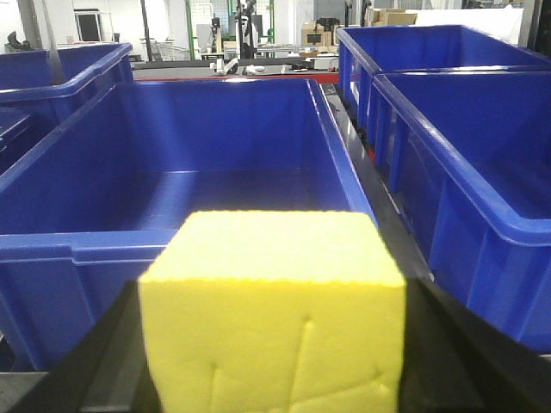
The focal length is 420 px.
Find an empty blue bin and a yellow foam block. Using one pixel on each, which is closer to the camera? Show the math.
Empty blue bin: at (215, 185), depth ≈ 77.7 cm
Yellow foam block: at (273, 250), depth ≈ 8.2 cm
Compare the depths: 8.2 < 77.7
Closer to the camera: yellow foam block
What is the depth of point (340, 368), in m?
0.081
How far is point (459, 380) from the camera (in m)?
0.096
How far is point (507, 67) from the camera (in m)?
0.788
